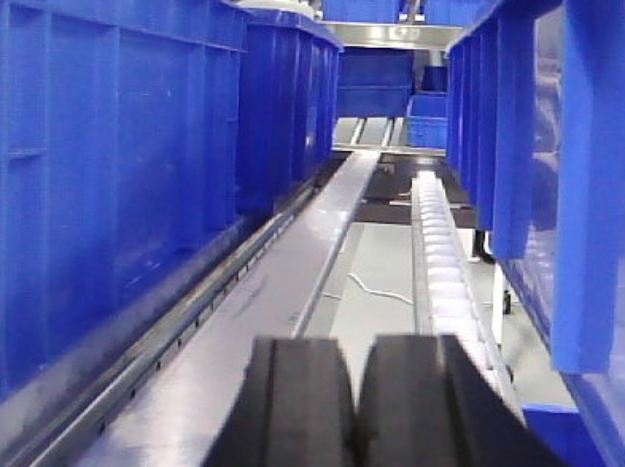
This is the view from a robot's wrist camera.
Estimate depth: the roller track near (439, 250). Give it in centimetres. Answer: approx. 61.6 centimeters
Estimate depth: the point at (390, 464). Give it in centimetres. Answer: approx. 8.5 centimeters
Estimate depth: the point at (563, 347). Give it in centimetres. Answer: approx. 25.6 centimeters
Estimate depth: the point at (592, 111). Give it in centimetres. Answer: approx. 22.9 centimeters
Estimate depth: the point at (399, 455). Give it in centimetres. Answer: approx. 8.6 centimeters
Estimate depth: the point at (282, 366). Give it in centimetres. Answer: approx. 10.3 centimeters
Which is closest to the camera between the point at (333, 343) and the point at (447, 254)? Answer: the point at (333, 343)
